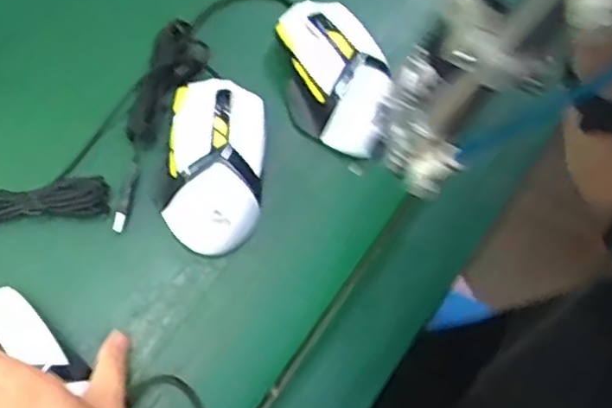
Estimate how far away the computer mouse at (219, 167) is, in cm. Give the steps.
Opposite edges: (224, 79), (208, 258)
True size ≈ 12.1 cm
Size in the image = √((224 - 208)² + (258 - 79)²) = 180 px
Focal length ≈ 630 px
Distance = focal length · true size / size in the image = 630 · 12.1 / 180 = 42.4 cm
